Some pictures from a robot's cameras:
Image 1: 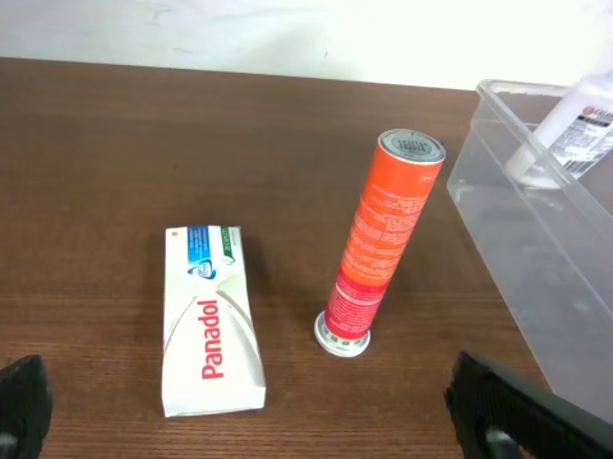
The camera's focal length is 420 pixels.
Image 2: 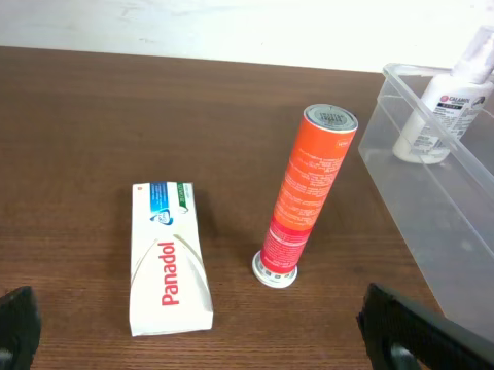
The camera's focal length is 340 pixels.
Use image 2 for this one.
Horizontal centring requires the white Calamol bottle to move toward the left.
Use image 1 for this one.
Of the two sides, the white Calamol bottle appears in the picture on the right.
